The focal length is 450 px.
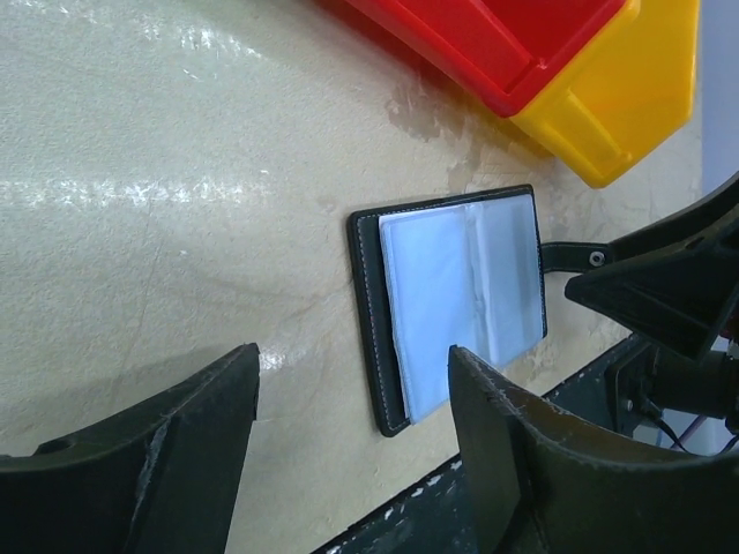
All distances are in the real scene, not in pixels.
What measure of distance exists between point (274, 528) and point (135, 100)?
0.521 feet

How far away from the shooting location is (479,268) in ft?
0.797

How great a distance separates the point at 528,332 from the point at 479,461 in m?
0.192

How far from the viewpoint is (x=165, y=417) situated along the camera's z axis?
8.6cm

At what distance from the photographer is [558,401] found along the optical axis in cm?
33.0

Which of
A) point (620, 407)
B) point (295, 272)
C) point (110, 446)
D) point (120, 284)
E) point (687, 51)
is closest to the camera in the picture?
point (110, 446)

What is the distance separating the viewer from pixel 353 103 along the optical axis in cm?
19.3

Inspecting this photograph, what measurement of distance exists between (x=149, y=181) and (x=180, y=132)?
2.0 cm

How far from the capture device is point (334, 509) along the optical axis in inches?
7.62

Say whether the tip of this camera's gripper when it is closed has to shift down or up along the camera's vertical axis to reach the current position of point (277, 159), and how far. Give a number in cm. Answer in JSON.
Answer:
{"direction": "up", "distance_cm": 7.0}

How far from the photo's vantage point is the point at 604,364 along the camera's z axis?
38.8 cm

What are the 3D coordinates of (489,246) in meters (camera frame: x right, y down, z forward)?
(0.062, -0.019, 0.249)

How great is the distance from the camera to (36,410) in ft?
0.398

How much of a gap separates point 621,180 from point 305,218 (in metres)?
0.348

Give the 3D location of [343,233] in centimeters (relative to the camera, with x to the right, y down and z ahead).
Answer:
(-1.4, -2.0, 19.1)

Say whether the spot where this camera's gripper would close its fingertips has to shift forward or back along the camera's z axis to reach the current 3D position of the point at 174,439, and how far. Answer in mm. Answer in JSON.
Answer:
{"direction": "back", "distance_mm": 66}

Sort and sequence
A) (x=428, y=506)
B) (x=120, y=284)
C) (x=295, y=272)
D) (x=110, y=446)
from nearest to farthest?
(x=110, y=446) < (x=120, y=284) < (x=295, y=272) < (x=428, y=506)

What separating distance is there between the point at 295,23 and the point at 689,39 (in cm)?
24.9

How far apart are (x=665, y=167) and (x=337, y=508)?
509mm

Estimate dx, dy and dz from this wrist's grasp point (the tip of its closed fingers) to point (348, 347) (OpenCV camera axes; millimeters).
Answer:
(-4, 5, 47)

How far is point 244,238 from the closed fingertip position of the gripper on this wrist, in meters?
0.057

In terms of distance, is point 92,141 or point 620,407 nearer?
point 92,141

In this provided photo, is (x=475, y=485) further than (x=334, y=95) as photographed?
No

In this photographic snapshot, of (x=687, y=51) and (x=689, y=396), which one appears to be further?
(x=689, y=396)

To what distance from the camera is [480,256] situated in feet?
0.799

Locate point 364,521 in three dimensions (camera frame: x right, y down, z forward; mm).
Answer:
(-6, 110, 205)

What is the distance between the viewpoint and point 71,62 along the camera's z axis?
4.89 inches
